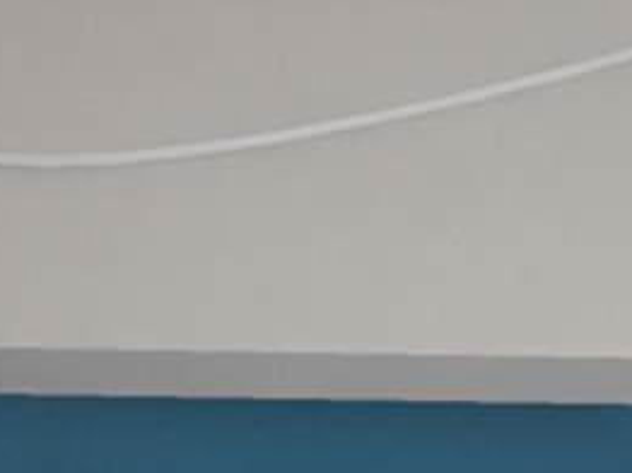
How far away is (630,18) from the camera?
32.2 cm

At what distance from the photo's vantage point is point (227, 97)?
0.287 metres

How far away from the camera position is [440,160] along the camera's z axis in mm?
271

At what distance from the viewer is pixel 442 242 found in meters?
0.250

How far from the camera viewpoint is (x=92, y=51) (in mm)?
299

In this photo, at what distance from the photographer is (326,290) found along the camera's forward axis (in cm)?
23.7

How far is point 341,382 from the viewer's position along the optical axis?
0.238 meters

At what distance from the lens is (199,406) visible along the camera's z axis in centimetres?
100.2

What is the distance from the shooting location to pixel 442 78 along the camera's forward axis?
0.974 ft
